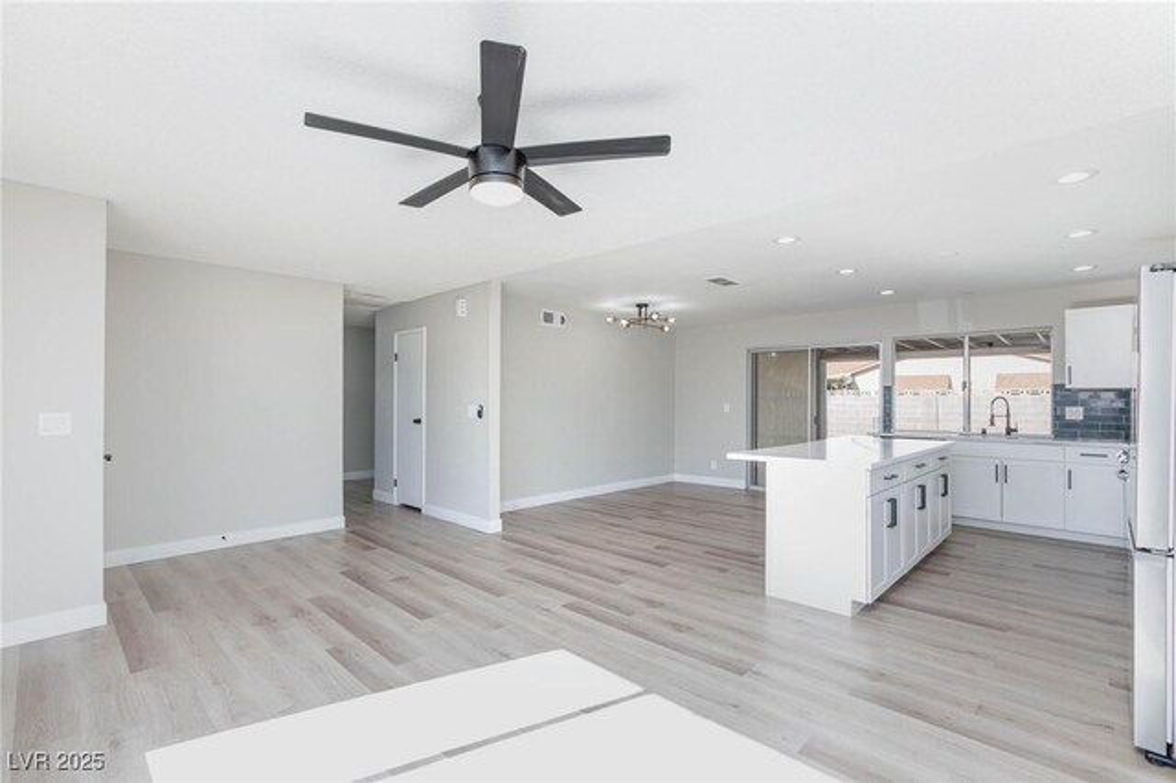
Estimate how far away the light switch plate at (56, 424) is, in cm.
300.4
